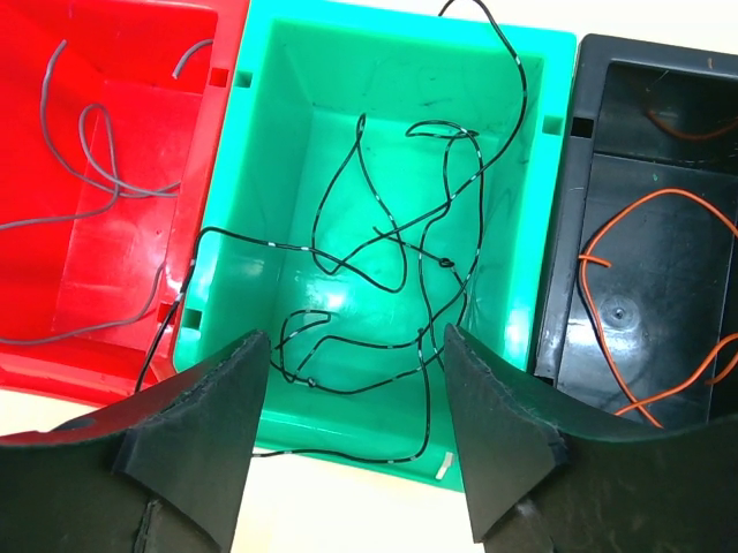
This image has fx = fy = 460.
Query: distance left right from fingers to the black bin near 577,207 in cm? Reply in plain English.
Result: The left/right gap between the gripper fingers and the black bin near 577,207 measures 7.6 cm right.
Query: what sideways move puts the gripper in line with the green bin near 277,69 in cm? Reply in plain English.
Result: With respect to the gripper tips, the lateral displacement of the green bin near 277,69 is 3.2 cm left.
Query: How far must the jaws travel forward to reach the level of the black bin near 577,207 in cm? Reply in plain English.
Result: The approach depth from the fingertips to the black bin near 577,207 is about 3.7 cm.
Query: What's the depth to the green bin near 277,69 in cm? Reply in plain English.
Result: The z-distance from the camera to the green bin near 277,69 is 18.0 cm.
